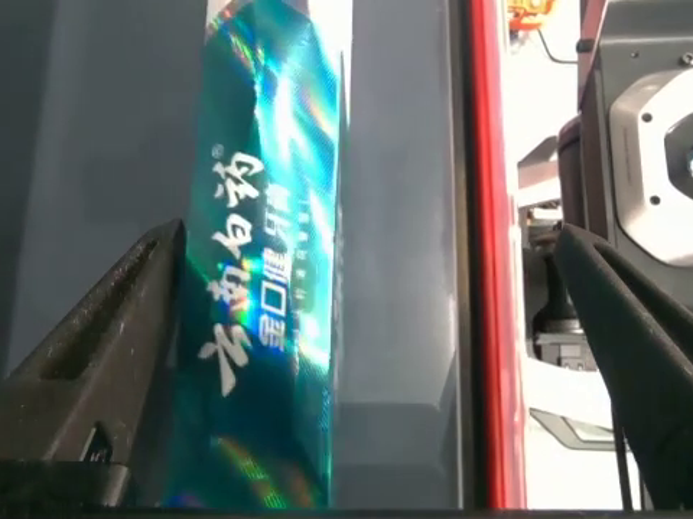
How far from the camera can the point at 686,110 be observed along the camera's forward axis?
1.108ft

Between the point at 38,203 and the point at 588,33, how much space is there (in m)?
0.392

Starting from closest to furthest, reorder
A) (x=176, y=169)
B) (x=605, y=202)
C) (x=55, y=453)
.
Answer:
(x=55, y=453) → (x=176, y=169) → (x=605, y=202)

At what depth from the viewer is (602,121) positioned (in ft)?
1.155

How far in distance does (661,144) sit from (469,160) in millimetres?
242

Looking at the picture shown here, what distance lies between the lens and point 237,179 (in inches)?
4.07

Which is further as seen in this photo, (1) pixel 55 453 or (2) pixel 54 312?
(2) pixel 54 312

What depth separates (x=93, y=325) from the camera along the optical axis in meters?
0.088

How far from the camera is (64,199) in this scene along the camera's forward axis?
0.164 metres

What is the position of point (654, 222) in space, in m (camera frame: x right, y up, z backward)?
(0.209, 0.025, -0.326)

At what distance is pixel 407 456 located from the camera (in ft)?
0.470

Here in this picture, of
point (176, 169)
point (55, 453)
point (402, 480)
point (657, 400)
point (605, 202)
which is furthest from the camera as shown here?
point (605, 202)

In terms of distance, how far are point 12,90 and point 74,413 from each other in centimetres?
16.0

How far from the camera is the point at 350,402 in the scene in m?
0.148

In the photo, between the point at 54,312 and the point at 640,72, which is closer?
the point at 54,312

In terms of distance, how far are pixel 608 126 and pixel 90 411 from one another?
381mm

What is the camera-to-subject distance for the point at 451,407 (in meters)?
0.150

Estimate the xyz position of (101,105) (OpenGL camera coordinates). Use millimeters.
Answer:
(-90, 57, -172)

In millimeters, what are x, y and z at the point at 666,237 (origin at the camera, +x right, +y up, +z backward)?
(215, 15, -325)

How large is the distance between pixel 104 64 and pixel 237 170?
11.3cm

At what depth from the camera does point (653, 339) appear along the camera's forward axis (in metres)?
0.089

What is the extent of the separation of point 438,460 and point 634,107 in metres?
0.315
